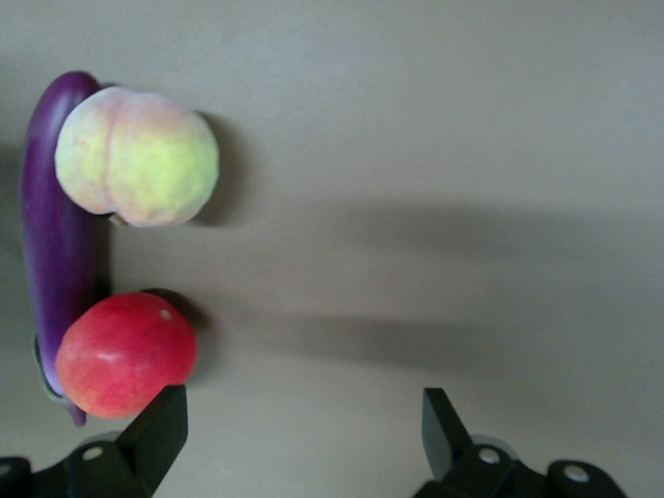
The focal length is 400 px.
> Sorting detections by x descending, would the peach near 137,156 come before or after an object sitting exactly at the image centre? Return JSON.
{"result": "after"}
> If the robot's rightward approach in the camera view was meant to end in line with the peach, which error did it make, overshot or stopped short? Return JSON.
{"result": "overshot"}
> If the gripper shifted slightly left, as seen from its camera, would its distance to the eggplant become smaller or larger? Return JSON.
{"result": "smaller"}
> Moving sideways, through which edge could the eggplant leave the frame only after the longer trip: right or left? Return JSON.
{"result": "right"}
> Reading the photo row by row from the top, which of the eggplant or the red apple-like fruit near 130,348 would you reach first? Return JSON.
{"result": "the eggplant"}
